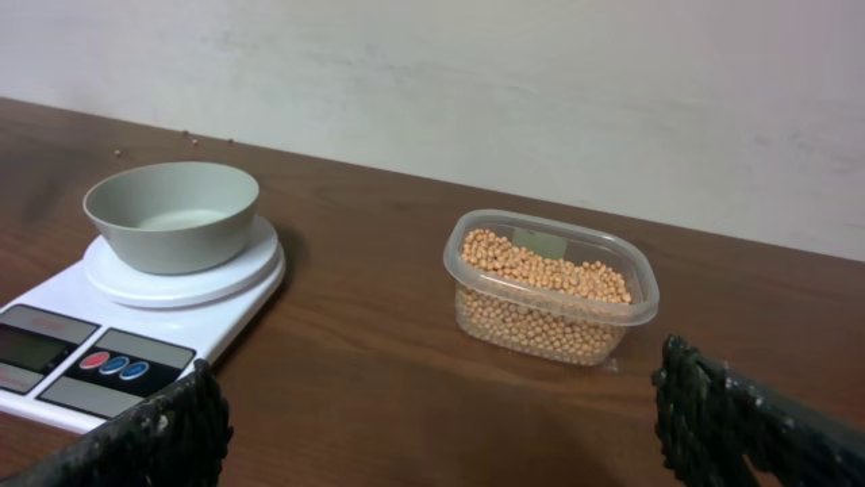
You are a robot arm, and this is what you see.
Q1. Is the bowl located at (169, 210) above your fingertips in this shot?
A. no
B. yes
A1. B

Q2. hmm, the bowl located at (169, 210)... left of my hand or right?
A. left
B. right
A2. A

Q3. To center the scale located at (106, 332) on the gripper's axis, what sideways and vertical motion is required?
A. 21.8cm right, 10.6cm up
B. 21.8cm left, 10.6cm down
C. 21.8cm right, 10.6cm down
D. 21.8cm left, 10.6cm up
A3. B

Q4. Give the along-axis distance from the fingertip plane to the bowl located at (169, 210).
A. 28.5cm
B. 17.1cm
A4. A

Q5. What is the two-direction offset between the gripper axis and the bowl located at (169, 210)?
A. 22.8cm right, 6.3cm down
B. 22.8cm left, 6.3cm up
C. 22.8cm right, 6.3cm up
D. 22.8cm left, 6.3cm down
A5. D

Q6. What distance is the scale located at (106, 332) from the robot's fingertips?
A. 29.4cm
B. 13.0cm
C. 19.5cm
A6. A

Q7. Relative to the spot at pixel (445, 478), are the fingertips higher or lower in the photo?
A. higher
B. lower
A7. A

